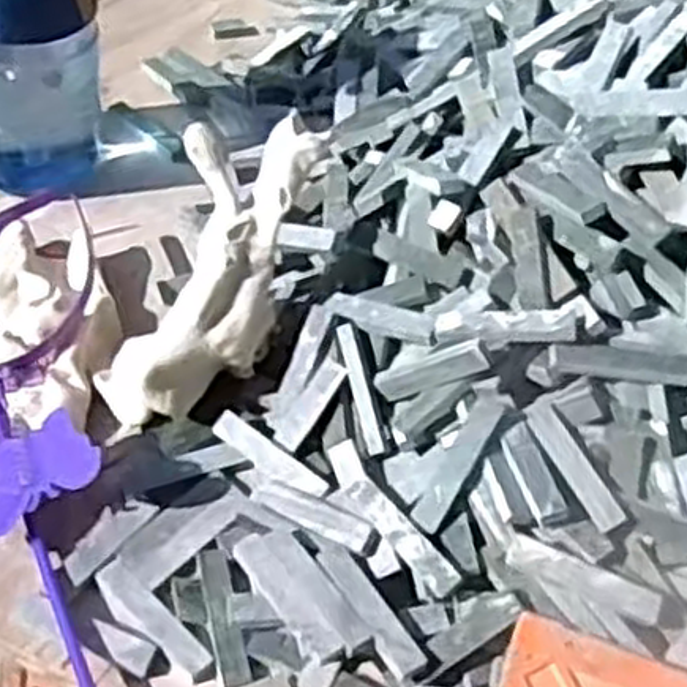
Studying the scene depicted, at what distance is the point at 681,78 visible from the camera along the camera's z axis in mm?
531

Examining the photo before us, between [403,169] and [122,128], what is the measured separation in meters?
0.211

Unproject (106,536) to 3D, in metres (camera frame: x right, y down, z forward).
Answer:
(-0.105, 0.085, 0.495)

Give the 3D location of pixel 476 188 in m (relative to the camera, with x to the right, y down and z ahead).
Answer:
(0.063, -0.074, 0.532)

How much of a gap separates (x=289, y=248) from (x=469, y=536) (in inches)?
7.47

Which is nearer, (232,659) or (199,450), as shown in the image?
(232,659)

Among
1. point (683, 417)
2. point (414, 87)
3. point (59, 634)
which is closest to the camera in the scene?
point (59, 634)

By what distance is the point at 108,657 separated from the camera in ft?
1.511

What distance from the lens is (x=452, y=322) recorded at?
51.5 cm

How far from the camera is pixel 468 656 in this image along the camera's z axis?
1.503ft

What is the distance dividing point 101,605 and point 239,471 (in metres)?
0.089

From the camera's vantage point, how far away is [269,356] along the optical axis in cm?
54.6

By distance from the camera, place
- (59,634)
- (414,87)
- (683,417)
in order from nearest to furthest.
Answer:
(59,634) < (683,417) < (414,87)

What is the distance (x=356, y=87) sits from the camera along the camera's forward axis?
0.659m

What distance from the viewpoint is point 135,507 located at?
0.504 m

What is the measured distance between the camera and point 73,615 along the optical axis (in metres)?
0.467

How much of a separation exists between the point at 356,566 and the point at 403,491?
0.127 ft

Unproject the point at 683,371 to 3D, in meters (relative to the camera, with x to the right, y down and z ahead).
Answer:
(0.149, 0.012, 0.499)

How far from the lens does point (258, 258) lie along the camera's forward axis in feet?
1.684

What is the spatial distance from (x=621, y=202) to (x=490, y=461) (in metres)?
0.129

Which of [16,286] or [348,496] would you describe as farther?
[16,286]

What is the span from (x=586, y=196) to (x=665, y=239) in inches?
1.77

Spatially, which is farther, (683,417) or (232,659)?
(683,417)
